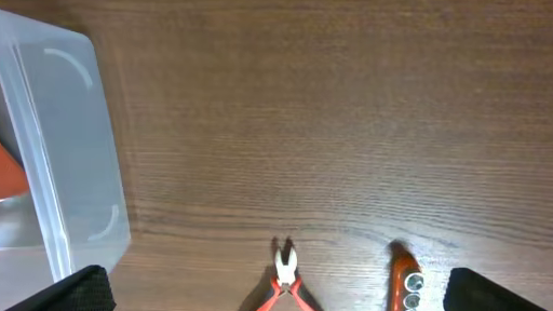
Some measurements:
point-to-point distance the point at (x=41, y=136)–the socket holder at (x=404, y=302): 0.259 meters
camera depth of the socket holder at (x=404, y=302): 0.263 meters
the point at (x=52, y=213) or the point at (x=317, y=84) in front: The point at (x=52, y=213)
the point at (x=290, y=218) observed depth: 0.269 meters
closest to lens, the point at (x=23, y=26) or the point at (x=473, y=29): The point at (x=23, y=26)
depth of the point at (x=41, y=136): 0.162 meters
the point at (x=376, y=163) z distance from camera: 0.256 meters
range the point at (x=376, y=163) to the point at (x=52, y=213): 0.203 meters
